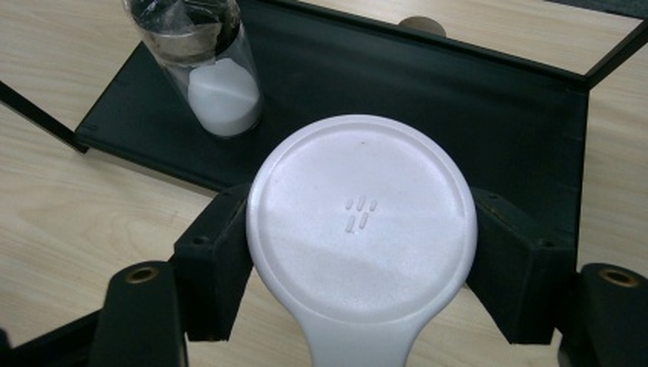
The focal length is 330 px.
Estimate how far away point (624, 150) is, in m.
0.276
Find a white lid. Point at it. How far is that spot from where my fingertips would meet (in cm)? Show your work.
Where the fingertips would meet: pixel (349, 209), depth ≈ 11.2 cm
White lid: pixel (362, 222), depth ≈ 7.7 cm
Forward = object depth - fingertip depth = 7.7 - 11.2 = -3.5 cm
Right of the fingertips ≈ 0.0 cm
Down from the fingertips ≈ 0.0 cm
Total distance = sqrt(forward^2 + right^2 + down^2) = sqrt((-3.5)^2 + 0.0^2 + 0.0^2) = 3.5 cm
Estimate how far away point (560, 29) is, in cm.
32.7
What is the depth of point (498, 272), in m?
0.075
